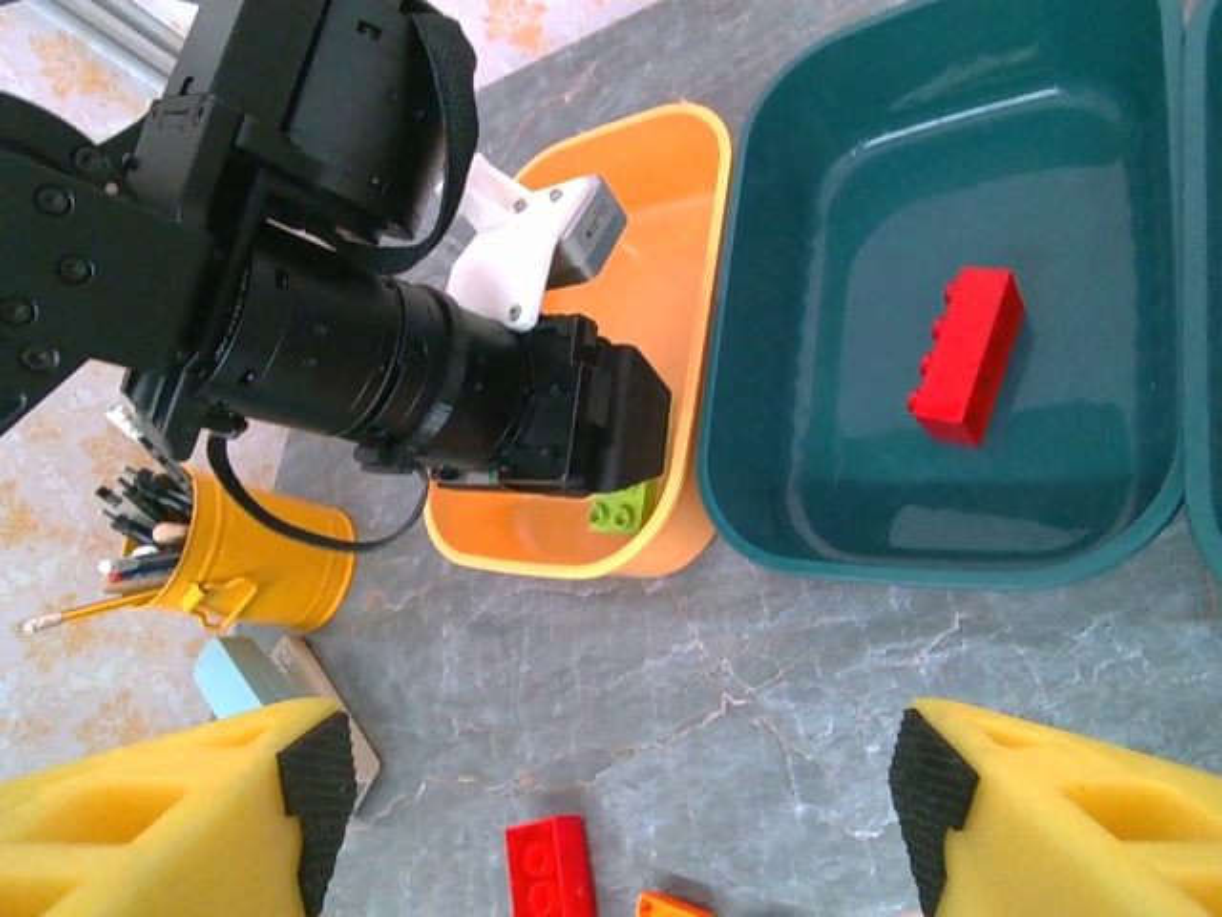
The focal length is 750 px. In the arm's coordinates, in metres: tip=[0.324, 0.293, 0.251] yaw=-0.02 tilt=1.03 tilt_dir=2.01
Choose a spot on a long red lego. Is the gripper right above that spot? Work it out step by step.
Long red lego: at (978, 329)
Spot straight below the gripper: (1012, 765)
Error right in the image ≈ 0.026 m (measured parallel to the ground, though from here the point appears left of the landing spot)
Error up in the image ≈ 0.152 m
Image right, in the arm's axes = (cos(yaw), sin(yaw)) = (cos(-0.02), sin(-0.02)) = (1.000, -0.020)
Image up, in the arm's axes = (-sin(yaw), cos(yaw)) = (0.020, 1.000)
Move = error right × image right + error up × image up = 0.026 × (1.000, -0.020) + 0.152 × (0.020, 1.000) = (0.029, 0.151) m
New position = tip + move = (0.324, 0.293) + (0.029, 0.151) = (0.353, 0.444) m
Distance to move = √(0.029² + 0.151²) = 0.154 m
Lined up (within 0.02 m)? 0.154 ≥ 0.02, so no
